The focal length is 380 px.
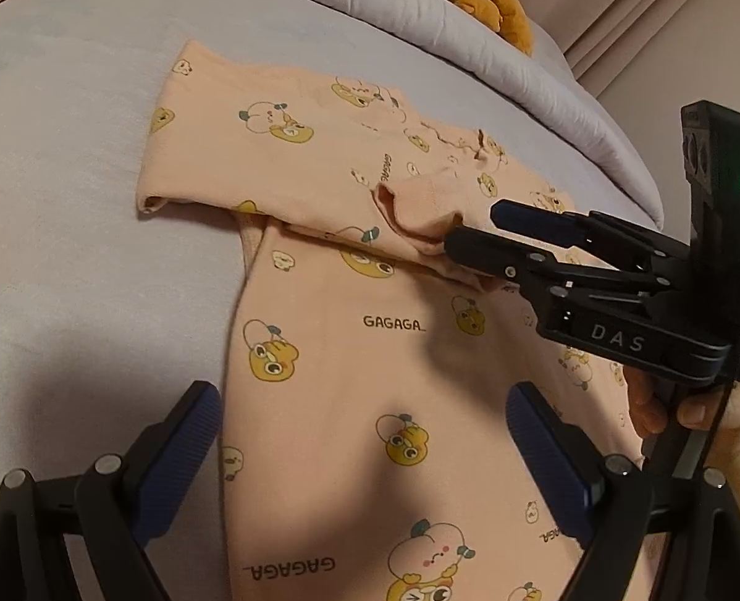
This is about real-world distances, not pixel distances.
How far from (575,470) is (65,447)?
0.151 m

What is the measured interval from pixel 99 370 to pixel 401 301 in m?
0.148

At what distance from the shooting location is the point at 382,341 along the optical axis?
18.0 centimetres

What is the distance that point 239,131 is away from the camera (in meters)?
0.188

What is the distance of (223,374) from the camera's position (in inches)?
5.40

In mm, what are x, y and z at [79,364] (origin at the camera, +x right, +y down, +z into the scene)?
(-105, 24, 107)

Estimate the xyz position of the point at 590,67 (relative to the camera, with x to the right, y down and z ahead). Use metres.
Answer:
(0.953, -0.991, 1.201)

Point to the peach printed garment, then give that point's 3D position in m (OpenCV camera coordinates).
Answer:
(367, 347), at (-0.001, 0.022, 0.174)

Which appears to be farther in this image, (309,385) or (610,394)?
(610,394)

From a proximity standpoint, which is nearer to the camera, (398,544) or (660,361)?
(660,361)

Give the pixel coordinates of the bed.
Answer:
(28,223)

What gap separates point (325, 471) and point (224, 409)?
0.147 feet

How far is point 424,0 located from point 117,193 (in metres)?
0.503

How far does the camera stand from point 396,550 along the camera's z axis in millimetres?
130

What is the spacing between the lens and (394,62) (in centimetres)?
36.7

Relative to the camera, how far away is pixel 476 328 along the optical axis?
0.220 m

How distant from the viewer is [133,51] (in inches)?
6.93

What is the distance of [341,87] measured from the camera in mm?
262
